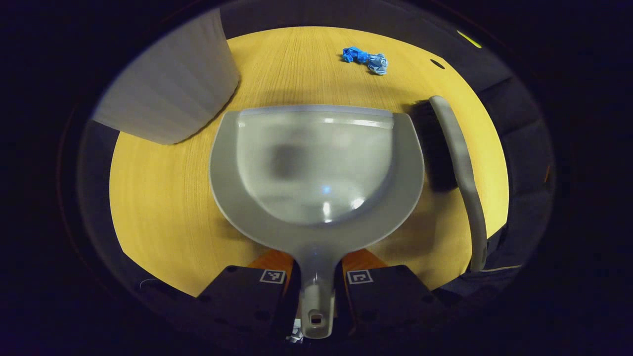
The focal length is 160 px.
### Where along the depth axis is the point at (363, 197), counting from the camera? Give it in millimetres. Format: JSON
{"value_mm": 151}

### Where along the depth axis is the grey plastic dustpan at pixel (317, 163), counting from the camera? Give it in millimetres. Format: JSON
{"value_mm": 153}

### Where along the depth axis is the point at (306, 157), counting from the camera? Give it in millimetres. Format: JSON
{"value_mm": 153}

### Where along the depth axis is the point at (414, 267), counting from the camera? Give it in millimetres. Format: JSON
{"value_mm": 154}

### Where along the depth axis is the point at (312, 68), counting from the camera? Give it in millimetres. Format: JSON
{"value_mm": 186}

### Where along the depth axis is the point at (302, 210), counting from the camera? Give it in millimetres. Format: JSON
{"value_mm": 147}

